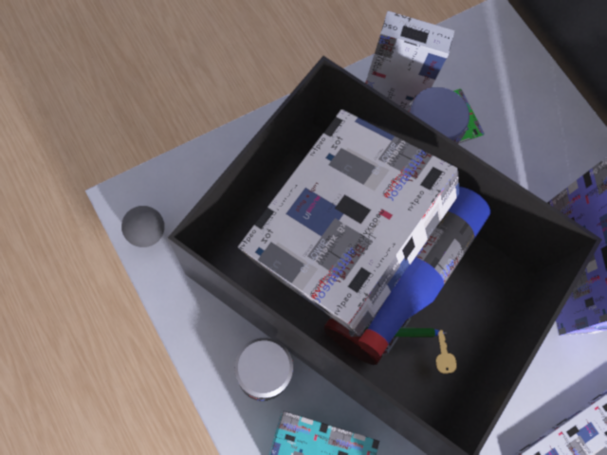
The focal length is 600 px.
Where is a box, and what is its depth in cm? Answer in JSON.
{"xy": [352, 219], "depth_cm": 66.2}
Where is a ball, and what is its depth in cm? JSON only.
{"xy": [142, 226], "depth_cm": 78.2}
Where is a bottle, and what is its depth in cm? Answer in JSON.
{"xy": [428, 269], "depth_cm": 69.0}
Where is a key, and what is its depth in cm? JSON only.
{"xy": [445, 357], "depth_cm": 75.2}
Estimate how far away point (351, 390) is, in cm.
72.6
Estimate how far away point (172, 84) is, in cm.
189.5
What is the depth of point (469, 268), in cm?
85.1
